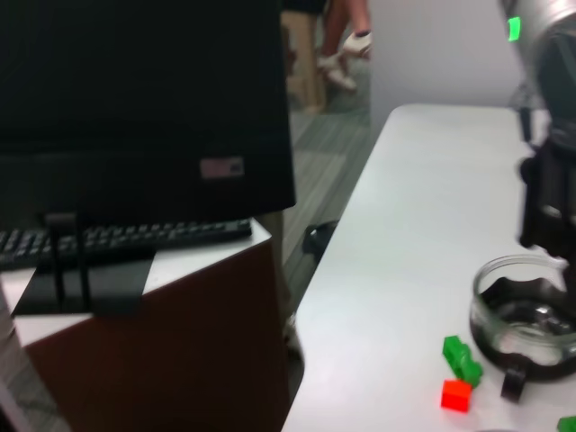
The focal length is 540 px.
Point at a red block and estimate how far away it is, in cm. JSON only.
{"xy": [456, 394], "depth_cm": 32.3}
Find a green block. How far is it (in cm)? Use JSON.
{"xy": [461, 359], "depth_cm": 34.4}
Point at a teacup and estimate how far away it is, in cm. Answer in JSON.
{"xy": [530, 315], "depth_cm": 36.7}
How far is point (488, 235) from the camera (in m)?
0.46
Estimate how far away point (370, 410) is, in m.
0.33
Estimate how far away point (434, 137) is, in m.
0.61
